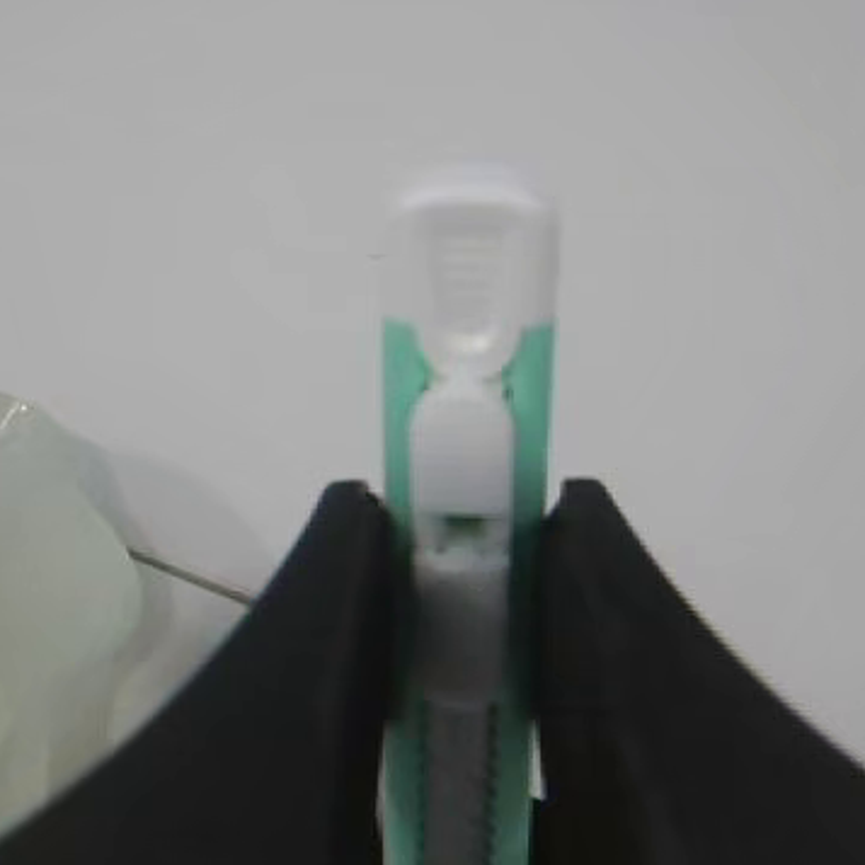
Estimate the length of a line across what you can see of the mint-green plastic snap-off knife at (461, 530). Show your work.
Physical size ≈ 1.3 cm
Endpoints: (396, 530), (536, 530)
Size in pixels = 536 − 396 = 140 px
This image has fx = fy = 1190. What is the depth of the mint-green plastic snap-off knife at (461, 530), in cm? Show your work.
Depth = focal length × physical size / size in pixels = 1190 × 1.3 / 140 = 11.1 cm
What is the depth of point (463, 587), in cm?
10.8
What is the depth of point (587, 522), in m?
0.10
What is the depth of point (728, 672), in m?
0.08
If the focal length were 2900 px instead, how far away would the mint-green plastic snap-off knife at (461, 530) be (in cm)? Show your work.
Depth = focal length × physical size / size in pixels = 2900 × 1.3 / 140 = 26.9 cm
